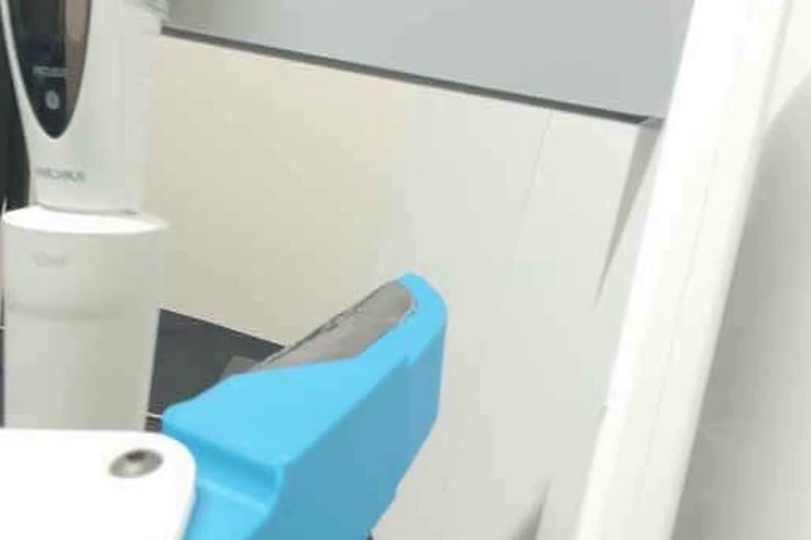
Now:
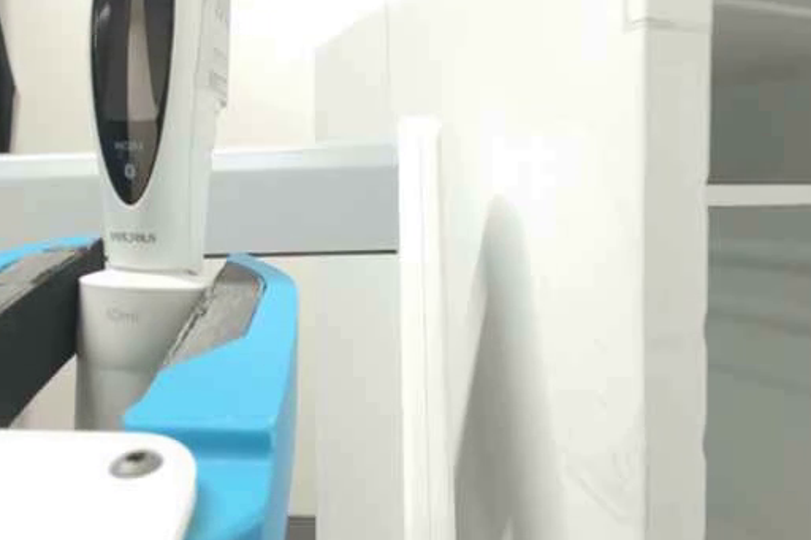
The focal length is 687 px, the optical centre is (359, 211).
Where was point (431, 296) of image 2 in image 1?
[716, 224]
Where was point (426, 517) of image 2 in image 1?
out of view
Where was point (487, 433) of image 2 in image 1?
hidden
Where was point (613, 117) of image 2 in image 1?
out of view
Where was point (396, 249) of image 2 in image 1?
[656, 118]
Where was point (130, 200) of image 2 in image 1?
moved
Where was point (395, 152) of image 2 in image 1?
out of view
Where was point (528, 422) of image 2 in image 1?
[774, 445]
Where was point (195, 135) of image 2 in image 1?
moved
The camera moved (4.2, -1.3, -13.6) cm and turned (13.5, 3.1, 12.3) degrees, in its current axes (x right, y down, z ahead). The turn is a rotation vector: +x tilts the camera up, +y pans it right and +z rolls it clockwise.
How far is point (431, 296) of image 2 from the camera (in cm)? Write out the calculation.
Same point in image 1: (716, 224)
Lens distortion: small
Without the rotation = (716, 224) rotated by (-13.5, -3.1, -12.3) degrees = (688, 313)
Shift in x = 688 - 431 = 257 px
Pixels from centre = 688 - 359 = 329 px
Depth = (focal length × move right - pixels from centre × move ahead) / shift = (687 × 4.2 - 329 × (-13.6)) / 257 = (2885.4 - (-4474.4)) / 257 = 7359.8 / 257 = 28.6 cm
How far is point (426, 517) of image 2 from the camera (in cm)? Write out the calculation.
Same point in image 1: out of view, so can't triangulate
Depth by eye ≈ 27.4 cm
